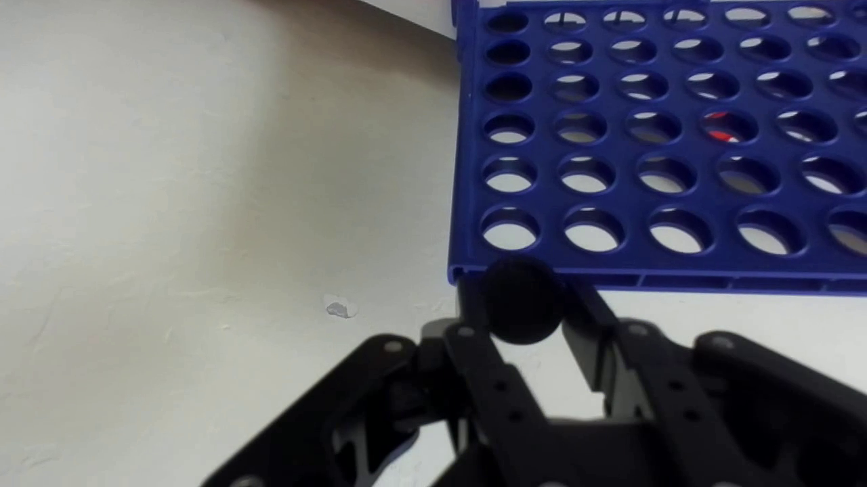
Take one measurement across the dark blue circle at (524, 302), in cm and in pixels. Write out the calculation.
Actual size ≈ 2.9 cm
Edges: (514, 256), (534, 343)
Size in the image = √((534 − 514)² + (343 − 256)²) = 89 px
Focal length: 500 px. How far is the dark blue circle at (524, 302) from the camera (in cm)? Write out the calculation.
Depth = focal length × actual size ÷ size in the image = 500 × 2.9 ÷ 89 = 16.3 cm
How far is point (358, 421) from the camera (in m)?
0.097
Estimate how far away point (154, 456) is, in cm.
21.8
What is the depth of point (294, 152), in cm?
33.4
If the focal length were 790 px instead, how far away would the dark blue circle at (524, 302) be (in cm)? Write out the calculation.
Depth = focal length × actual size ÷ size in the image = 790 × 2.9 ÷ 89 = 25.7 cm
